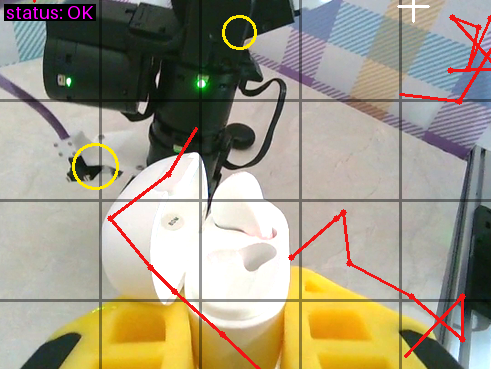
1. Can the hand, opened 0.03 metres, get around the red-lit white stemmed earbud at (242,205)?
Yes.
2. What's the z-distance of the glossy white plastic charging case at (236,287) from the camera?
0.069 metres.
